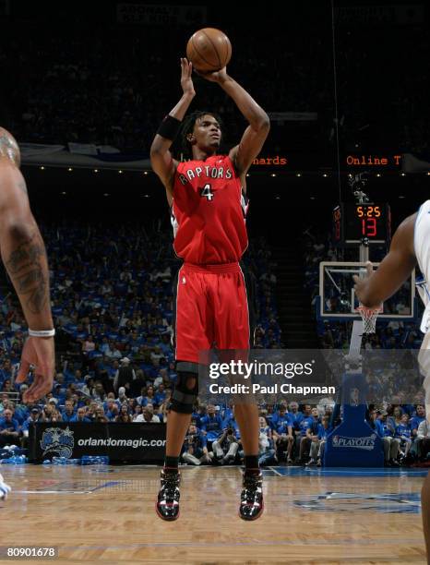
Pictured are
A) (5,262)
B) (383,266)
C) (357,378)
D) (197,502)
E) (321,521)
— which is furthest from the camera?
(357,378)

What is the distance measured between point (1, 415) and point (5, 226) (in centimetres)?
1481

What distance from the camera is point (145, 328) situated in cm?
2312

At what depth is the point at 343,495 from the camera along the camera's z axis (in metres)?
9.18

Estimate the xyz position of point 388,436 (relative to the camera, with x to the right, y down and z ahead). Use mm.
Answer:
(3702, 3270, 16469)

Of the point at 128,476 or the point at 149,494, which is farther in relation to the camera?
the point at 128,476

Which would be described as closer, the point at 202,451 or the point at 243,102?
the point at 243,102

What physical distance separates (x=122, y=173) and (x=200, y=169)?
19417 mm

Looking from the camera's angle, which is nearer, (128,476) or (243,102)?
(243,102)

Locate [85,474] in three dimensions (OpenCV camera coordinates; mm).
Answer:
(-2158, 3188, 12883)

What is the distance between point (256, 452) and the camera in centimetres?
552

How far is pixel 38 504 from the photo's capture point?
7.77 meters

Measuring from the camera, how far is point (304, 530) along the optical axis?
5855mm

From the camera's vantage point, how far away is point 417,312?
16516 mm

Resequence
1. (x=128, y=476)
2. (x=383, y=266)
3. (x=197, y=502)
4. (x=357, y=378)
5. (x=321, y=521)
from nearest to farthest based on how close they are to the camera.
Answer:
(x=383, y=266) < (x=321, y=521) < (x=197, y=502) < (x=128, y=476) < (x=357, y=378)

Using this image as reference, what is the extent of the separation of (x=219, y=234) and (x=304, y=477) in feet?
25.6

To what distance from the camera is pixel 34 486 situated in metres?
10.2

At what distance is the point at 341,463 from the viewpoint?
50.3 ft

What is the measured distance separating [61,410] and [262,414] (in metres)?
4.49

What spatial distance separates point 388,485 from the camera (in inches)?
429

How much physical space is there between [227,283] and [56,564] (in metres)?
2.30

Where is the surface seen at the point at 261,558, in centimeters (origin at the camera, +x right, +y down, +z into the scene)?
(27, 162, 452)

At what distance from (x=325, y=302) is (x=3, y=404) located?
7211mm
